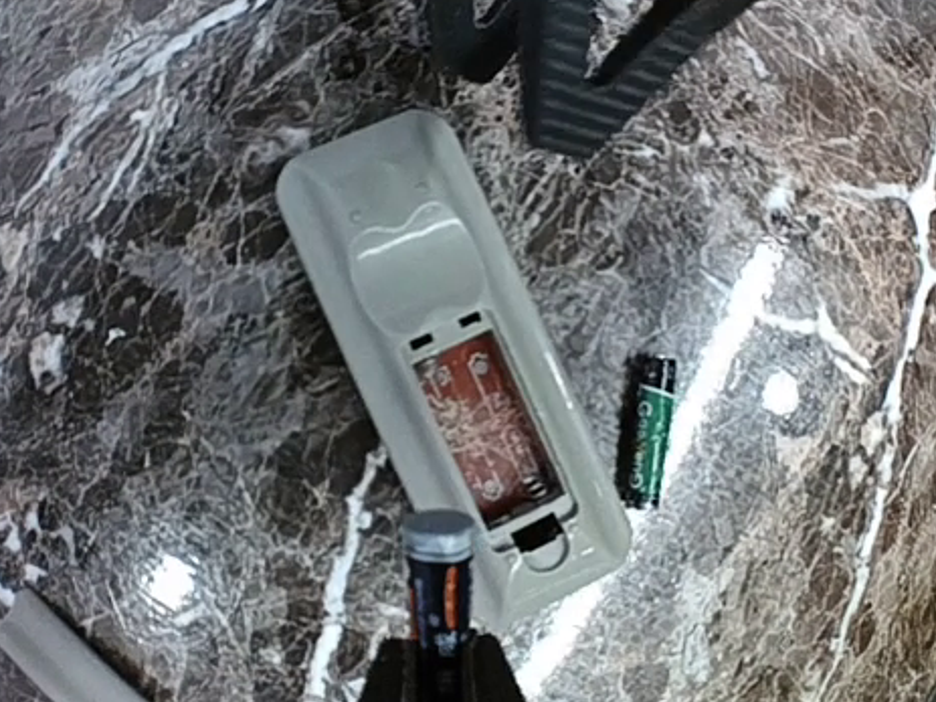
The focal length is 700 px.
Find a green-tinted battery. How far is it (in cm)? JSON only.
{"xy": [651, 395], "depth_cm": 18.1}
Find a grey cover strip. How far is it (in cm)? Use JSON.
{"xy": [35, 638], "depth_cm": 16.3}
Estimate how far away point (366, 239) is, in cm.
16.5
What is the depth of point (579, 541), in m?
0.163
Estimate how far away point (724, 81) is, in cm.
20.0
